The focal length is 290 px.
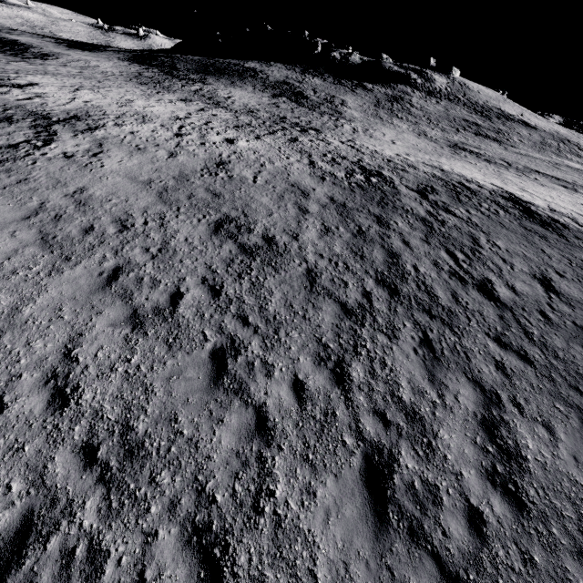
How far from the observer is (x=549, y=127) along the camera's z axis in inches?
2436

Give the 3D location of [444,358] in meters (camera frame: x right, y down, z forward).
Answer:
(4.26, 1.86, 8.09)

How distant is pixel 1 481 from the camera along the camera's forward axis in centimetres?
473

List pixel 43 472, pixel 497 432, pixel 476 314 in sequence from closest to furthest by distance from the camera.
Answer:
1. pixel 43 472
2. pixel 497 432
3. pixel 476 314

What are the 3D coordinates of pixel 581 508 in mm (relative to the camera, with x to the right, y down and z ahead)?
(5816, 4355, 5844)

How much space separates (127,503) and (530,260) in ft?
52.0

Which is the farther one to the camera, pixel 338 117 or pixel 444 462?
pixel 338 117

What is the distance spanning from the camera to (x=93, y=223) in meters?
9.62

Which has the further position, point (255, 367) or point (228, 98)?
point (228, 98)

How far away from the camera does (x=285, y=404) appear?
21.2 feet

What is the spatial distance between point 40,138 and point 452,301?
1889 centimetres

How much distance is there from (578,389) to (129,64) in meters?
70.8

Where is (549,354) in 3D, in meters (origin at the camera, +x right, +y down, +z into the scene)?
(7.71, 1.89, 8.70)

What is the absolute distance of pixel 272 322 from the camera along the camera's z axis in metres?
8.03

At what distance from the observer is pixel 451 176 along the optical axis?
21797mm

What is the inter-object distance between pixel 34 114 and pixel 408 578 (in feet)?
79.1

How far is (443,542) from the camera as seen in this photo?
518 centimetres

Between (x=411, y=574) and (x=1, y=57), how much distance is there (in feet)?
188

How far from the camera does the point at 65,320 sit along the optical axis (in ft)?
22.7

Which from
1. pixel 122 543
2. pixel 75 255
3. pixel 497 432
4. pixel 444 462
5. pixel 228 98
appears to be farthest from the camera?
pixel 228 98

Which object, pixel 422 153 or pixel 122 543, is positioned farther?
pixel 422 153

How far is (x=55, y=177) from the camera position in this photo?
11.2 metres

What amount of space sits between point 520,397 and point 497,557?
381cm
